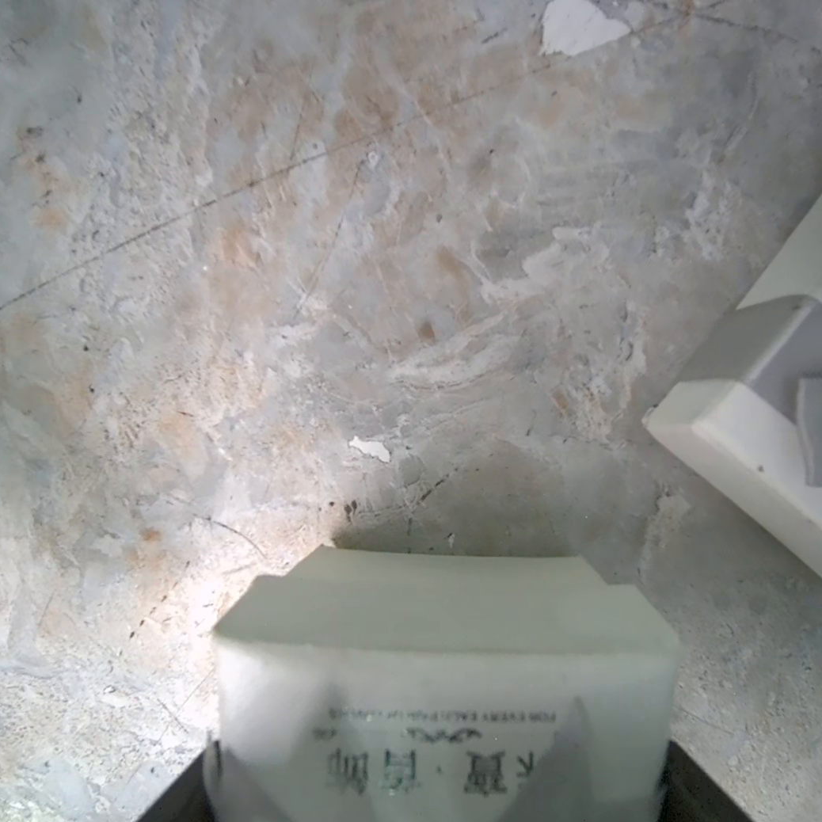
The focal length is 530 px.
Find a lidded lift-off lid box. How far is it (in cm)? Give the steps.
Location: (437, 658)
Edges: (215, 746), (663, 765)
Apparent size = √((663 − 215)² + (765 − 746)²) = 448 px
Physical size ≈ 6.9 cm
Depth = focal length × physical size / apparent size = 530 × 6.9 / 448 = 8.2 cm
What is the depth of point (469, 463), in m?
0.15
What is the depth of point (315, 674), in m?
0.08
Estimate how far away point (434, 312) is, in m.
0.14
